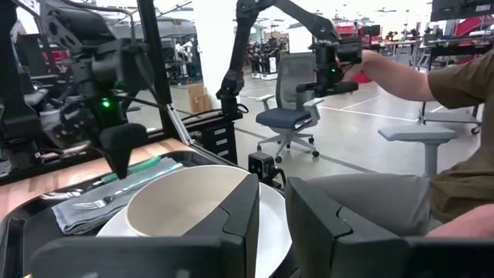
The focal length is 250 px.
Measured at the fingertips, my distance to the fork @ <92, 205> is 17 inches.
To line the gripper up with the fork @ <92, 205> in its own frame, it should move 11 inches to the left and 8 inches down.
